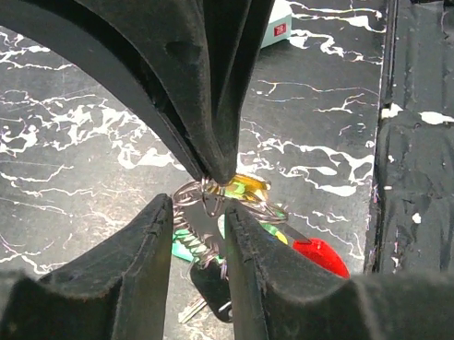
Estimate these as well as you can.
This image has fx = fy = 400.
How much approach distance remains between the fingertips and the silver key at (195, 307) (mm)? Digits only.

18

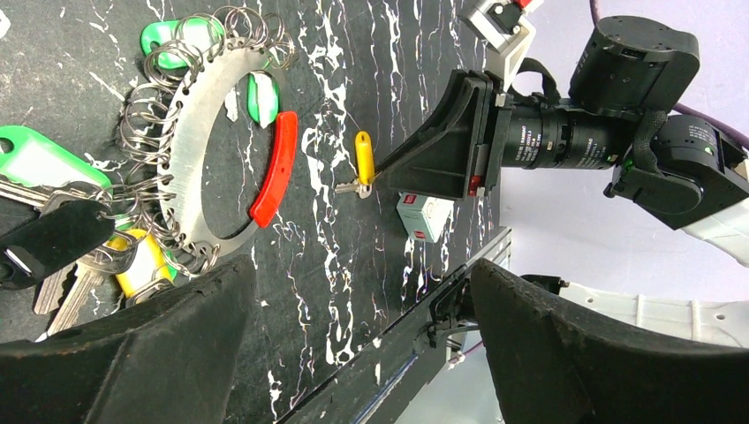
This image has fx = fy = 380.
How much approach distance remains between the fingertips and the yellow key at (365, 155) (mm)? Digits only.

181

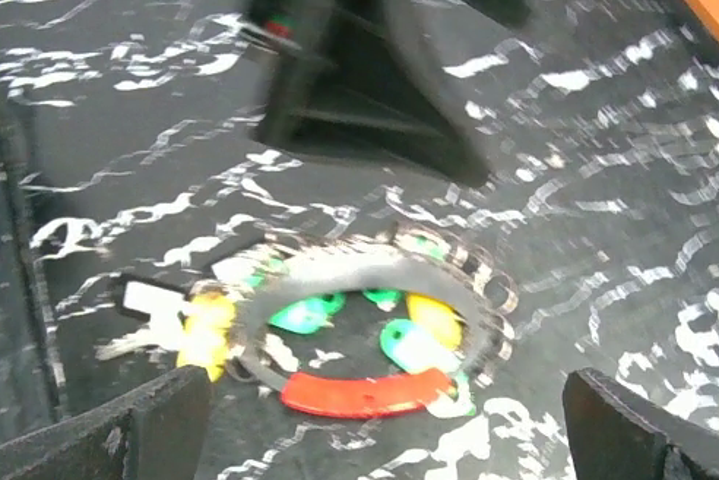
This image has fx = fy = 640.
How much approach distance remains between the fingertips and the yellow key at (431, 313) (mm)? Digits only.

133

